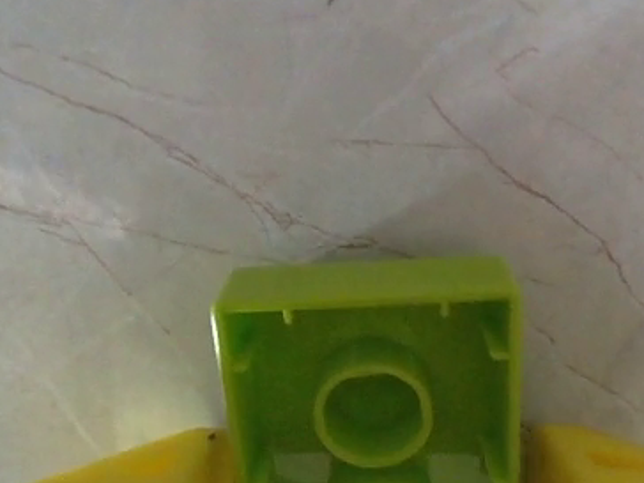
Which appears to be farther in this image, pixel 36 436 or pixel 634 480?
pixel 36 436

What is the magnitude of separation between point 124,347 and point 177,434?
0.51 inches

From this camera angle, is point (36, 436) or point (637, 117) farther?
point (36, 436)

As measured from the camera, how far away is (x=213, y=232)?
8.4cm

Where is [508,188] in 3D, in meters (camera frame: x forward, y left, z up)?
(0.080, -0.022, 0.006)

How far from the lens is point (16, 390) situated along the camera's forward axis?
94mm

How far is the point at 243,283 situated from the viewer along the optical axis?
7.7cm

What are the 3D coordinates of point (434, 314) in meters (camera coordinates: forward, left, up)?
(0.077, -0.012, -0.008)

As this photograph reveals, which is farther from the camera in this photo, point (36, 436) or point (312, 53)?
point (36, 436)

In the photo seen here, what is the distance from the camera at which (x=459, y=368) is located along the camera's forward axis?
79mm

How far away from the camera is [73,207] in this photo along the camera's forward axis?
3.33 inches

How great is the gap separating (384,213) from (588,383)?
1.38 inches

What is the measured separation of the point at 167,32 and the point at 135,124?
0.011 meters

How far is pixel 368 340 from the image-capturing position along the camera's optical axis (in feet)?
0.254

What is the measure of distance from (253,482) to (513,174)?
0.046m

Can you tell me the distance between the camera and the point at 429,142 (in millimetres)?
79

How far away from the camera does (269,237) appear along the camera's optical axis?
0.276 feet

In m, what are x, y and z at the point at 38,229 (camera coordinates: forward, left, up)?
(0.086, 0.034, 0.002)

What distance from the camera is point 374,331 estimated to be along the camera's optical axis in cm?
7.8

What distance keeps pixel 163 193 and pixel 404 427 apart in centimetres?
3.9

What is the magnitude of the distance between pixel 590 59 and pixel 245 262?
0.152ft
